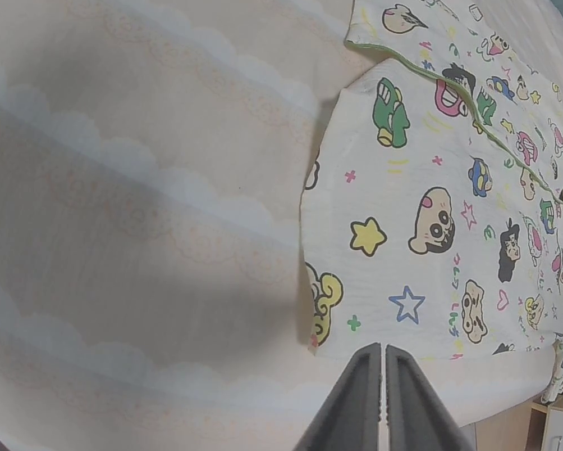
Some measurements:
Prompt: Give an estimate of the distance between the point at (145, 401) and the point at (551, 343). (Unit: inches)
Response: About 16.2 inches.

Prompt: Looking at this photo, what's the depth of the point at (145, 401), in inches?
Response: About 4.6 inches.

Prompt: From where this photo was taken, how far away is the point at (389, 183), in inches?
Response: About 6.3 inches.

Prompt: the camera and the point at (408, 124) less than 4 inches apart?
Response: No.

Prompt: How much further from the camera does the point at (551, 343) appear to be than the point at (309, 246), in inches?
Response: About 3.7 inches.

Prompt: The point at (272, 176) from the point at (389, 183), distance, in inches?
Response: About 2.7 inches.

Prompt: When you look at this picture and think about how far things are from the camera, which would you say is nearer, the point at (272, 176) or the point at (202, 401)?
Response: The point at (202, 401).

